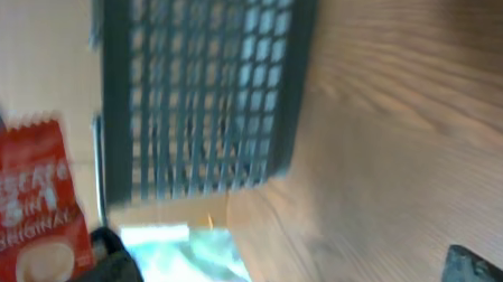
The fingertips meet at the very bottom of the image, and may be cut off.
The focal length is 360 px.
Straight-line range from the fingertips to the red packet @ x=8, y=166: 3.6in.
